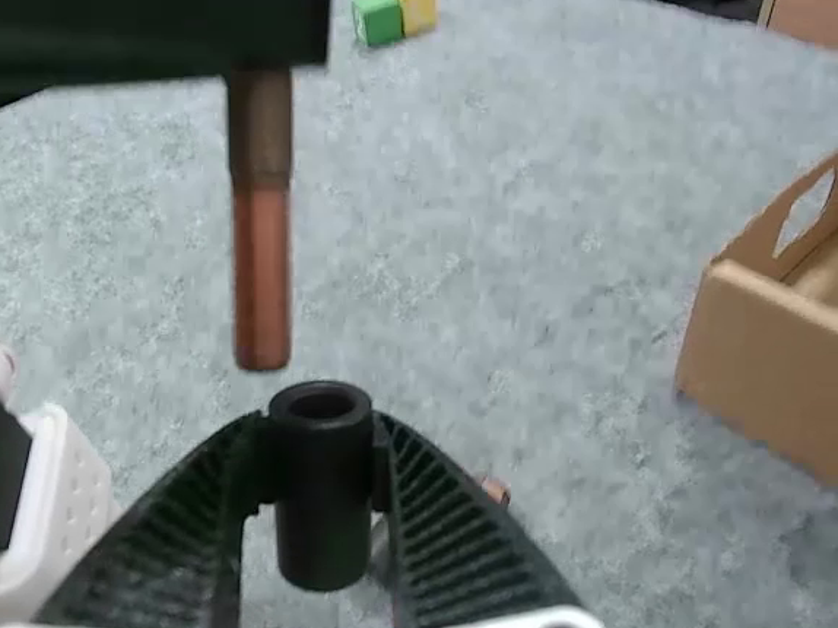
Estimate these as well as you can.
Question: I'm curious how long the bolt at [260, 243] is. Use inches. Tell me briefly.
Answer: The actual length of the bolt at [260, 243] is close to 1.9 inches.

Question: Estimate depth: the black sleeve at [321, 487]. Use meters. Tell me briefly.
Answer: Along the camera's viewing axis, the black sleeve at [321, 487] is 0.124 meters out.

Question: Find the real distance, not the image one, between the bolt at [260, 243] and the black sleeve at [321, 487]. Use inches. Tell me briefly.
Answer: Straight-line distance, the bolt at [260, 243] to the black sleeve at [321, 487]: 1.9 inches.

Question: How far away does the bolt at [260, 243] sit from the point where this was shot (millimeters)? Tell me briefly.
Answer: The bolt at [260, 243] appears at a camera distance of 105 millimeters.

